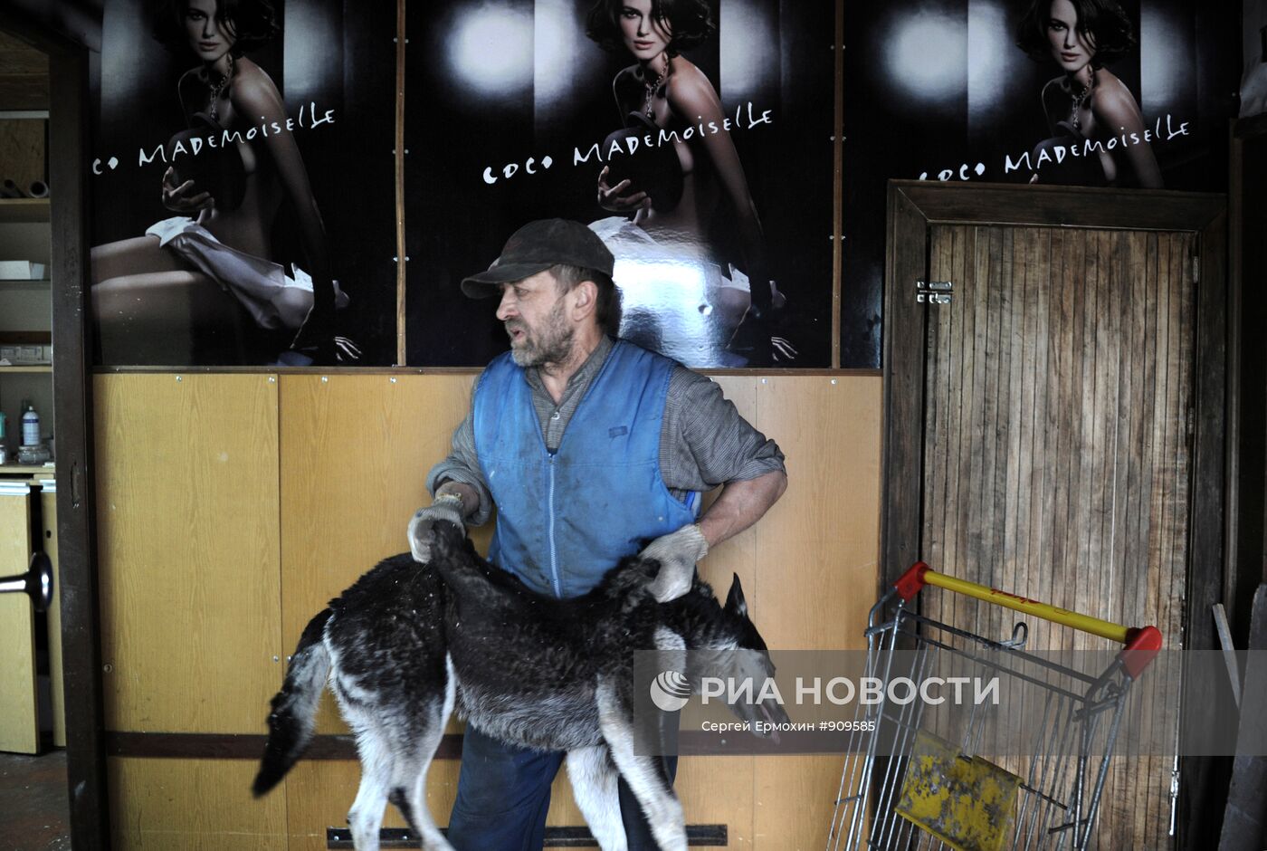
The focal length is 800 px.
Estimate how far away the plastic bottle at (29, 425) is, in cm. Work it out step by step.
Endpoints: (29, 404), (31, 446)
True size ≈ 19.5 cm
Apparent size = √((31 - 29)² + (446 - 404)²) = 42 px
Distance = focal length · true size / apparent size = 800 · 19.5 / 42 = 371.4 cm
